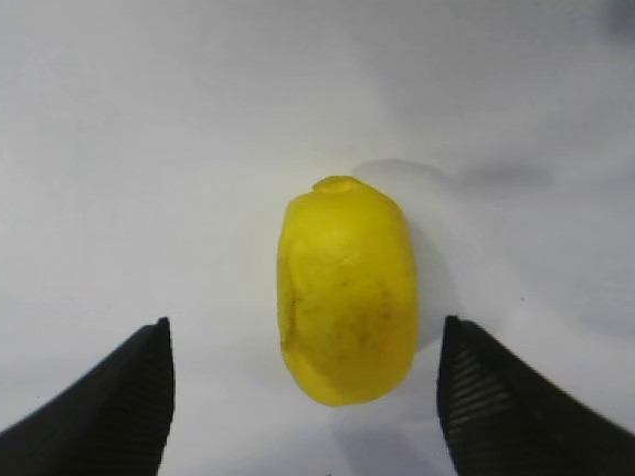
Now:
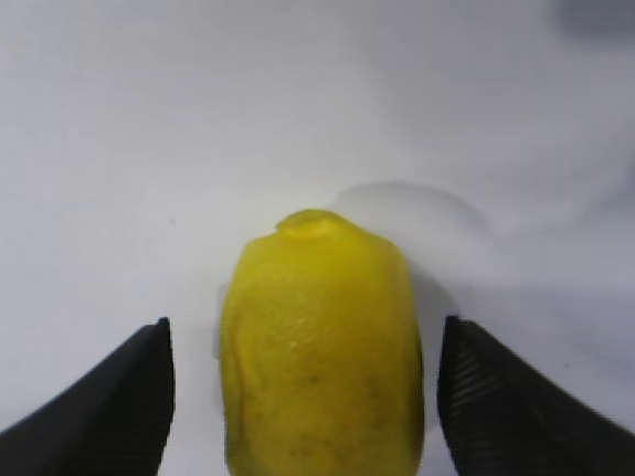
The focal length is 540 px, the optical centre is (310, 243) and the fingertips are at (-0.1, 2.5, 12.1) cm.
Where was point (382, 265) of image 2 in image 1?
[389, 210]
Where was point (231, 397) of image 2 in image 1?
[286, 297]
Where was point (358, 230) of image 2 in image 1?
[371, 188]
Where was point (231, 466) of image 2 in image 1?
[285, 353]
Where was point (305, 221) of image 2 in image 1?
[333, 182]
